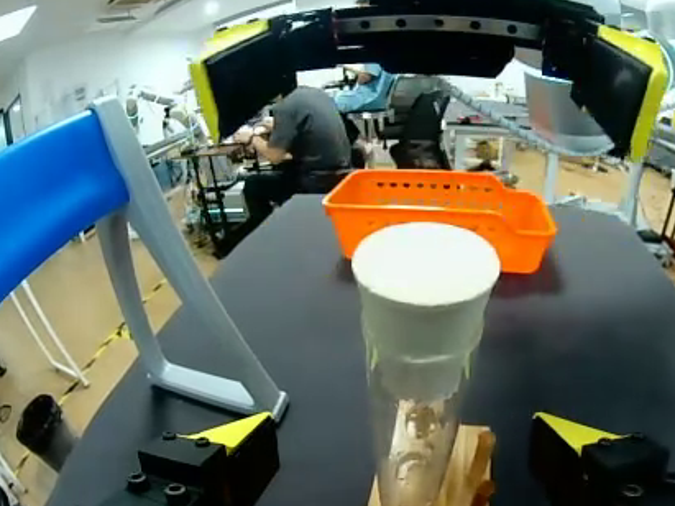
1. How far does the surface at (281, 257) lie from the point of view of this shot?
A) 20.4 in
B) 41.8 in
A
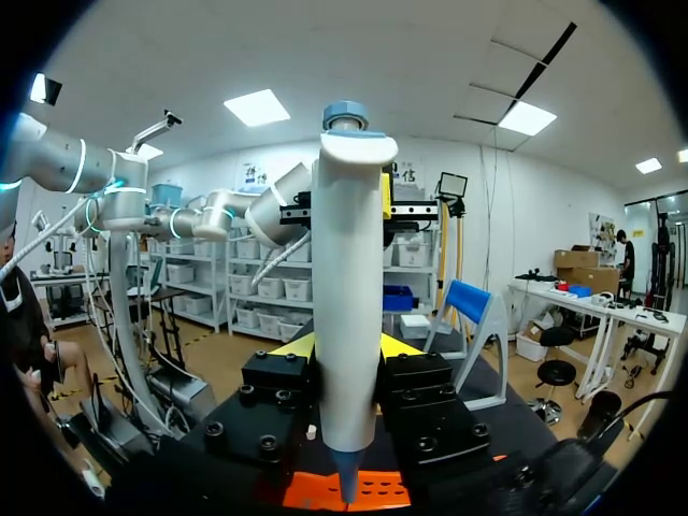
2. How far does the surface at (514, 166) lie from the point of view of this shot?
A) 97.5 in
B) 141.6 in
A
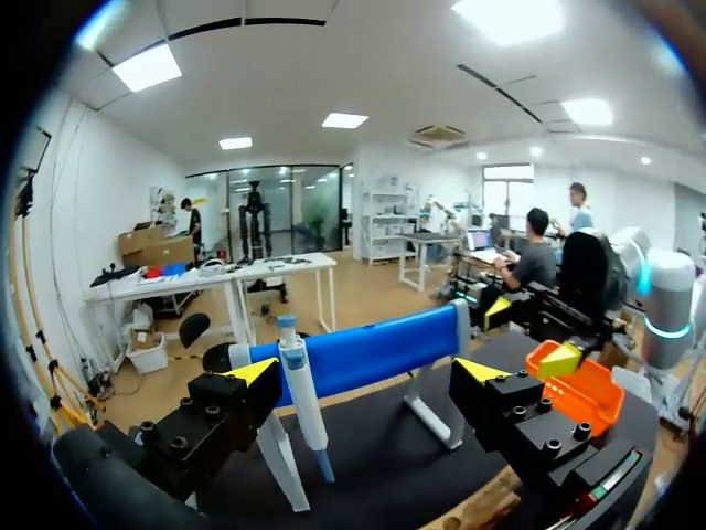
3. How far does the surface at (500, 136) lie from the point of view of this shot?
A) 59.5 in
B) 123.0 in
B
